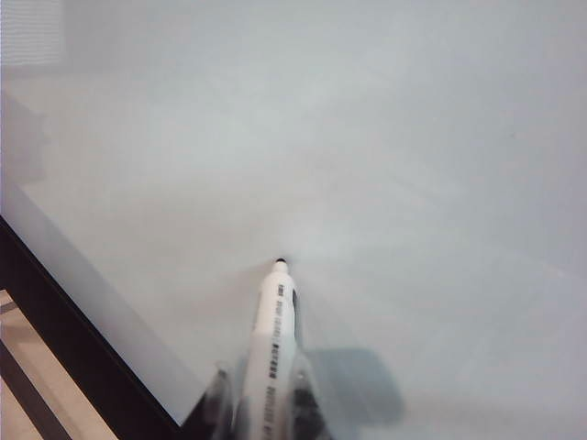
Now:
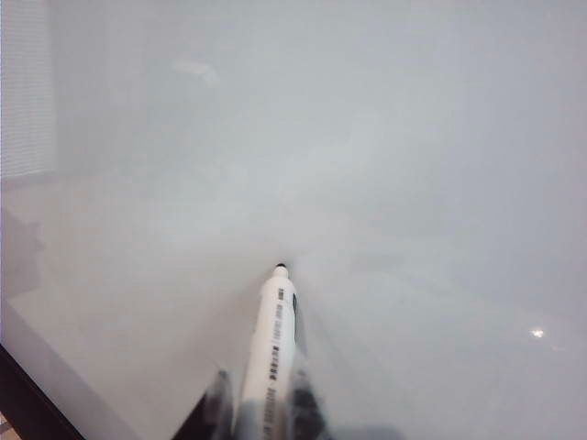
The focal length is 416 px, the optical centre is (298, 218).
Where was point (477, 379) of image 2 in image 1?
out of view
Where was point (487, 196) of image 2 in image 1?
out of view
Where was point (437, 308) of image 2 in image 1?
[567, 137]
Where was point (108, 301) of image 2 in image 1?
[113, 154]
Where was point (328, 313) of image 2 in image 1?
[395, 155]
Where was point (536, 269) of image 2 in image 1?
out of view
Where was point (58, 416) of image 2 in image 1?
[56, 289]
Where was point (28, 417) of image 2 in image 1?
[25, 288]
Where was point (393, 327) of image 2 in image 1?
[488, 170]
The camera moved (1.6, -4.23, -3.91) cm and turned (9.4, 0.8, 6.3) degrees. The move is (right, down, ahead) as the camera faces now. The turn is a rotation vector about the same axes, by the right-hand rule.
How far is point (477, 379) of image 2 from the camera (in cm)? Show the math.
Same point in image 1: out of view, so can't triangulate
Estimated depth ≈ 14.7 cm
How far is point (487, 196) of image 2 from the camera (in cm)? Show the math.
Same point in image 1: out of view, so can't triangulate
Estimated depth ≈ 13.0 cm
